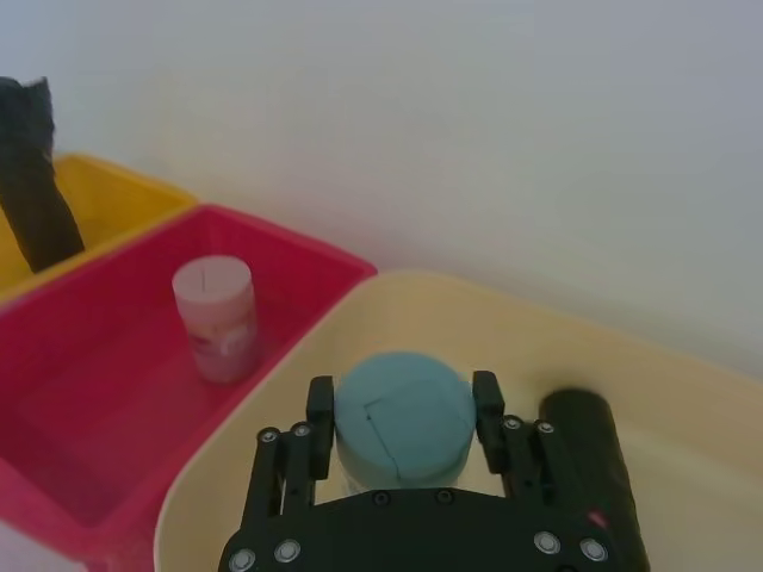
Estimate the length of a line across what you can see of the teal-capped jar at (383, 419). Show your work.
Real size ~ 4.8 cm
Endpoints: (335, 421), (474, 417)
Apparent size = sqrt((474 - 335)**2 + (421 - 417)**2) = 139 px
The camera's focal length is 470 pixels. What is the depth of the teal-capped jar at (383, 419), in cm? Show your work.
Distance from the camera = focal length * real size / apparent size = 470 * 4.8 / 139 = 16.2 cm
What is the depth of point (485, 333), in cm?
33.7
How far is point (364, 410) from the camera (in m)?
0.16
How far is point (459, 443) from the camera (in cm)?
15.4
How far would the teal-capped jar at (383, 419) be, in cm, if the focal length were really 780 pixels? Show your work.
Distance from the camera = focal length * real size / apparent size = 780 * 4.8 / 139 = 26.9 cm
